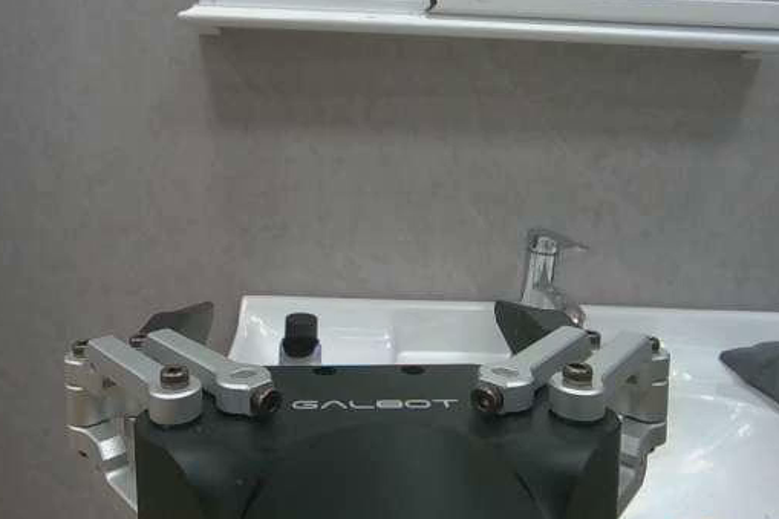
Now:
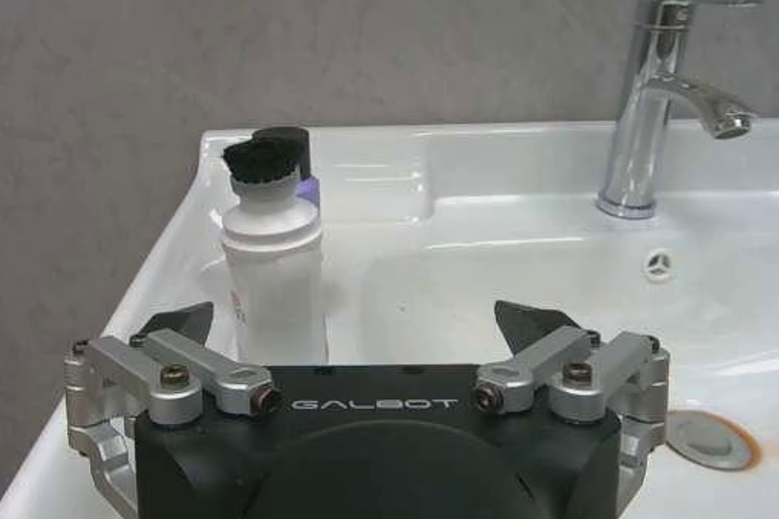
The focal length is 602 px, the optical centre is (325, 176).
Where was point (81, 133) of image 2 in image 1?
[158, 291]
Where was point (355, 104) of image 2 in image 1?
[347, 282]
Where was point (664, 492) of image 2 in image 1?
out of view
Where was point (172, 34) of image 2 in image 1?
[227, 229]
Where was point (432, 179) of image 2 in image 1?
[397, 340]
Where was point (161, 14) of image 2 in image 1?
[222, 216]
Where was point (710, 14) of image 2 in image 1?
[585, 236]
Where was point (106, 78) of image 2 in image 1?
[180, 255]
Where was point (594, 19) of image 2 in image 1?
[508, 235]
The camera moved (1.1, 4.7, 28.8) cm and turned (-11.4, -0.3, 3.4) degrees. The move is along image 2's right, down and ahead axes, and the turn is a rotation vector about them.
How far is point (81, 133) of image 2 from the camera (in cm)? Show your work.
Same point in image 1: (158, 291)
Lens distortion: small
Corrected for the turn = (158, 291) rotated by (11.4, 0.3, -3.4) degrees = (168, 179)
Parallax in x = 168 - 81 = 87 px
Pixels from centre = 168 - 325 = -157 px
Depth = (focal length * move right - pixels from centre * move ahead) / parallax = (602 * 1.1 - (-157) * 28.8) / 87 = (662.2 - (-4521.6)) / 87 = 5183.8 / 87 = 59.6 cm
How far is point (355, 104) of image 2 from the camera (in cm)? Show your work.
Same point in image 1: (347, 282)
Lens distortion: small
Corrected for the turn = (347, 282) rotated by (11.4, 0.3, -3.4) degrees = (352, 160)
Parallax in y = 160 - 104 = 56 px
Pixels from centre = 160 - 176 = -16 px
Depth = (focal length * move down - pixels from centre * move ahead) / parallax = (602 * 4.7 - (-16) * 28.8) / 56 = (2829.4 - (-460.8)) / 56 = 3290.2 / 56 = 58.8 cm
